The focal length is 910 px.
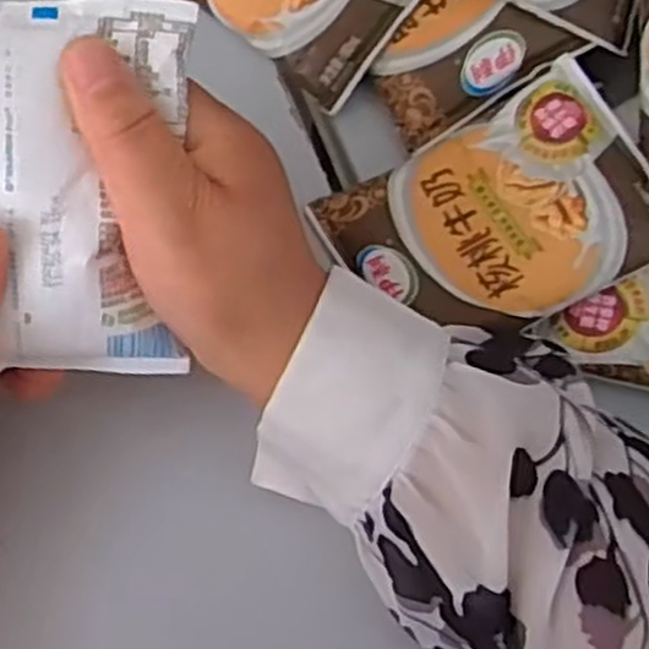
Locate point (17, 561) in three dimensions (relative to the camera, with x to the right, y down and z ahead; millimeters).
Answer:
(-118, 92, 344)

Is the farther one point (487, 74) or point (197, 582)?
point (487, 74)

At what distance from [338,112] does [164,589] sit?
0.23 meters

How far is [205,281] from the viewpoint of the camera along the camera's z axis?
28.4cm

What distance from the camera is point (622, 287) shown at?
1.259 feet

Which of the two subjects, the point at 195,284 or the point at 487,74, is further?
the point at 487,74

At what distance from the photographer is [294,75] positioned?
433mm

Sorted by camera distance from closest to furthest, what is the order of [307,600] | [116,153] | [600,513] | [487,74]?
1. [116,153]
2. [600,513]
3. [307,600]
4. [487,74]

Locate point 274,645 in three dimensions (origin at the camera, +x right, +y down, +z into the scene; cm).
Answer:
(-2.0, 12.9, 36.4)

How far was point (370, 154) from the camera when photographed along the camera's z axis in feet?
1.39

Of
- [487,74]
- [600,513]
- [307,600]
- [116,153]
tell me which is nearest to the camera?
[116,153]

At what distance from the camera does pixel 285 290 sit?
29.6 centimetres

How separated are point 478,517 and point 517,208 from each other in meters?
0.15

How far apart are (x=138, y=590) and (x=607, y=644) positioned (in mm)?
177

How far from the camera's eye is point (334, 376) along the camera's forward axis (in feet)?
0.97

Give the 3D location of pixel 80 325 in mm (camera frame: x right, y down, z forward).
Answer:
(-82, 0, 300)

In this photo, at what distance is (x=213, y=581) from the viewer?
1.206 feet

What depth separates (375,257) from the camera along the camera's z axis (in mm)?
391

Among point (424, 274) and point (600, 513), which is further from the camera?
point (424, 274)

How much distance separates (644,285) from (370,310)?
13.2 centimetres

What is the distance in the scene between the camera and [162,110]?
0.29m

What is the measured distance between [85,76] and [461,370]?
0.15m

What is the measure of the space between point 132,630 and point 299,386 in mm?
139
